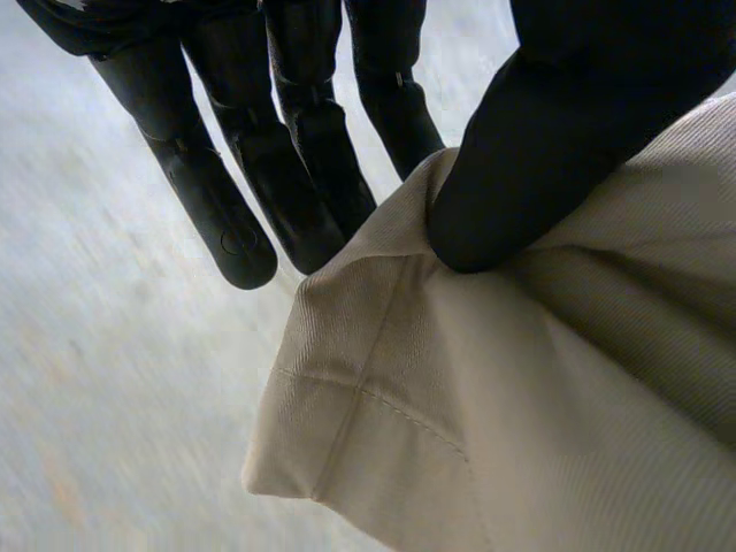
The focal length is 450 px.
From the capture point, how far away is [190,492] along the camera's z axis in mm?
521

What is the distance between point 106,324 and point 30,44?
1.957 ft

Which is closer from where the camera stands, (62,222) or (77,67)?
(62,222)

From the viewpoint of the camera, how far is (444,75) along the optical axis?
3.109ft

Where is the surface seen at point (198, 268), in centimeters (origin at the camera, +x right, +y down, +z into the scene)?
(-24.9, -1.7, 65.6)

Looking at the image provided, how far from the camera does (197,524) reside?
0.506 meters

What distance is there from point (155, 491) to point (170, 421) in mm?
79

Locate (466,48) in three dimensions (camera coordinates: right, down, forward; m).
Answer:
(0.217, -0.516, 1.002)

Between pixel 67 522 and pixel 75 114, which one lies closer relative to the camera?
pixel 67 522

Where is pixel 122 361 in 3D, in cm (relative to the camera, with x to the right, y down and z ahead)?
(-31.8, 10.6, 57.9)

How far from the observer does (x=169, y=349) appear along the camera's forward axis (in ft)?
1.952

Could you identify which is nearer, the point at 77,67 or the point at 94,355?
the point at 94,355

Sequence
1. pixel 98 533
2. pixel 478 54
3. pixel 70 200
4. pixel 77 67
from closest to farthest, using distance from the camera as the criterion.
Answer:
pixel 98 533
pixel 70 200
pixel 77 67
pixel 478 54

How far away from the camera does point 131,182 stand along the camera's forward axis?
711 millimetres

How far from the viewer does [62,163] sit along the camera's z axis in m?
0.708

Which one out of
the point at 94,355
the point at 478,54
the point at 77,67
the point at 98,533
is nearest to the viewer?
the point at 98,533

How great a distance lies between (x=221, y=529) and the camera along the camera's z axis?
0.508 meters

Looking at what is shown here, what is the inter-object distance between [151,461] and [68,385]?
0.478 ft

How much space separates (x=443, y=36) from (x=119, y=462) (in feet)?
3.334

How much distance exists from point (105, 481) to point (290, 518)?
0.710ft

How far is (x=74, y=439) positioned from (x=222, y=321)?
21.9 centimetres

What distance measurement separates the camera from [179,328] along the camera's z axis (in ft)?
2.004

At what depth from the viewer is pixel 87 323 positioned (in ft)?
1.954
